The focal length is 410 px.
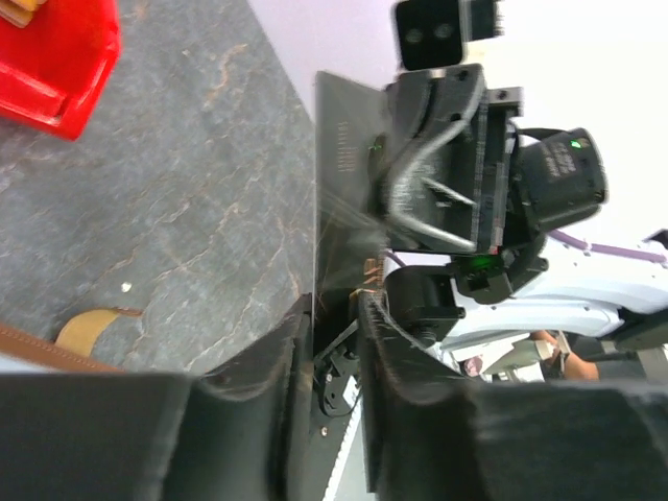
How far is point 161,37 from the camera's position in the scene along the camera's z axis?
0.418m

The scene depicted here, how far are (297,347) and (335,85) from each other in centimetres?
7.1

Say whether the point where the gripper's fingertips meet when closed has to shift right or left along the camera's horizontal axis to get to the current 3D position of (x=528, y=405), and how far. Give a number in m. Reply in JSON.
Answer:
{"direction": "right", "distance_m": 0.017}

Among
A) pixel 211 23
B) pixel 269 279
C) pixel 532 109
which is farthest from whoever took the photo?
pixel 532 109

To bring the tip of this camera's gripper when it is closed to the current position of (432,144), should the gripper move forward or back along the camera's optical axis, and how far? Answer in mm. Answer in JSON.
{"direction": "forward", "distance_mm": 32}

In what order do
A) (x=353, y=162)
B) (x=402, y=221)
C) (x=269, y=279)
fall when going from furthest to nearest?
1. (x=269, y=279)
2. (x=402, y=221)
3. (x=353, y=162)

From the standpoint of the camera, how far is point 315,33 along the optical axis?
2.123 feet

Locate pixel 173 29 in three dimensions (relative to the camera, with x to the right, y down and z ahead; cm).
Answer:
(-18.1, -24.1, 43.9)

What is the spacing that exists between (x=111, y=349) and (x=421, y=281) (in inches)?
11.73

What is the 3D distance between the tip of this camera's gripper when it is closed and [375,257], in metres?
0.023

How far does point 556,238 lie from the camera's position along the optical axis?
369mm

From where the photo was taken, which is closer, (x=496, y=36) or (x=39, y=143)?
(x=496, y=36)

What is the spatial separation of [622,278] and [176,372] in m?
0.406

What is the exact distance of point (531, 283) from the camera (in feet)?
1.217

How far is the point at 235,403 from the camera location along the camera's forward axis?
32 millimetres

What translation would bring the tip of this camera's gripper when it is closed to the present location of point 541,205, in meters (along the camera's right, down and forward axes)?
(0.137, -0.051, 0.124)

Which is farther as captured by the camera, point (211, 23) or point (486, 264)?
point (211, 23)

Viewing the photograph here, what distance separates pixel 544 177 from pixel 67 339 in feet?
1.037

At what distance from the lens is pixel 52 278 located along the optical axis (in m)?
0.252

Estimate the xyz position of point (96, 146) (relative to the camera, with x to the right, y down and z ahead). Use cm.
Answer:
(-18.6, -8.0, 31.0)

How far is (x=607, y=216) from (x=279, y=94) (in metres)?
0.560

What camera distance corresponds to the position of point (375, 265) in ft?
0.493

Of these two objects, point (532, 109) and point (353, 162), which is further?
point (532, 109)

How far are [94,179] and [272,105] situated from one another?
0.328 meters

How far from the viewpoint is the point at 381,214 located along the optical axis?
15.0 centimetres

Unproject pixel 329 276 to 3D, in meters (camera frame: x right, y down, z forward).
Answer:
(-0.004, 0.008, 0.131)

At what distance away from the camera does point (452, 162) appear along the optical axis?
0.217 metres
